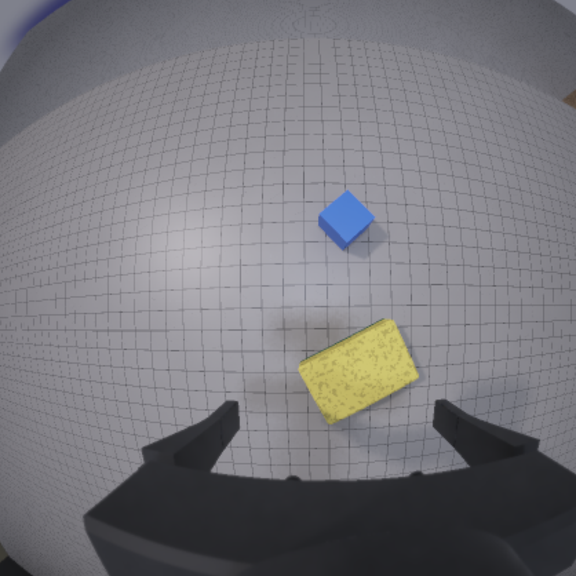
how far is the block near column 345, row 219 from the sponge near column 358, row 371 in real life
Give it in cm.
Approx. 12.0 cm
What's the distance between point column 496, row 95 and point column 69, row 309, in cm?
Approx. 60.5 cm
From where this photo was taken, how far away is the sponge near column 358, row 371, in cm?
Approx. 20.9 cm
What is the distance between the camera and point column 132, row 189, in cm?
Approx. 27.0 cm
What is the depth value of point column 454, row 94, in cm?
Approx. 24.9 cm
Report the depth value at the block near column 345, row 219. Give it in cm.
Approx. 21.5 cm
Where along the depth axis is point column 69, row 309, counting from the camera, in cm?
Approx. 26.8 cm
